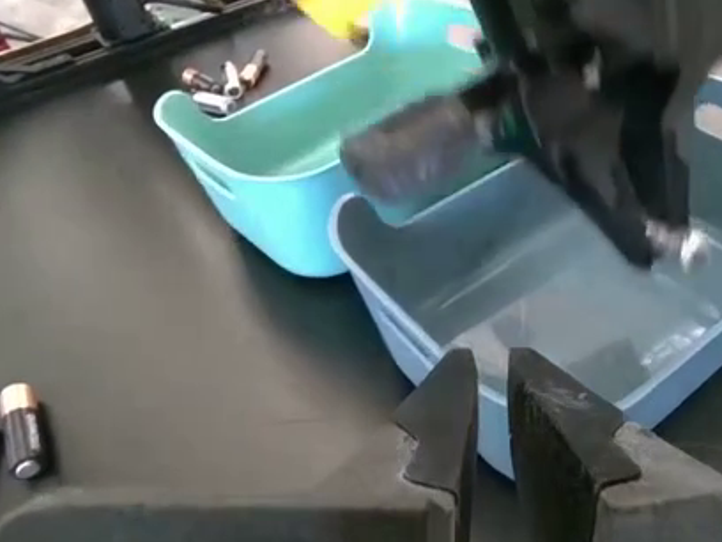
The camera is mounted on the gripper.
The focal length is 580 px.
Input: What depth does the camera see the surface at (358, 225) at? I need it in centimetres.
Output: 24.7
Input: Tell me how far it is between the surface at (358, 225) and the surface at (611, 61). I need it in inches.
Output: 4.7
